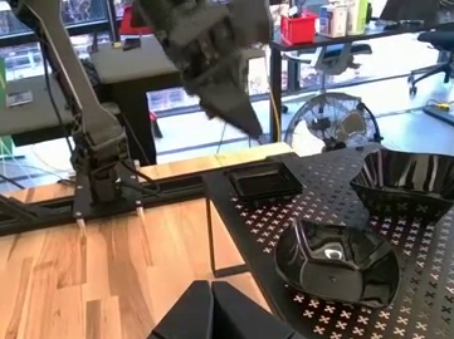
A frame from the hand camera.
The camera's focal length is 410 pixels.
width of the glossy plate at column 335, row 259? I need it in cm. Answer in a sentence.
My estimate is 8.6cm.
